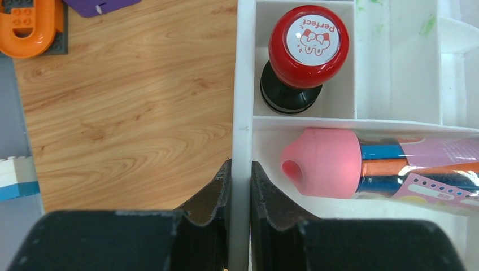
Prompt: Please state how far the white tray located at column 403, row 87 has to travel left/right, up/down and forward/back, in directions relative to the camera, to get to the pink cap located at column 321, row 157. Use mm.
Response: left: 65 millimeters, down: 44 millimeters and back: 31 millimeters

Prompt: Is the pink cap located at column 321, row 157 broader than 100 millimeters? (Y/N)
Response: N

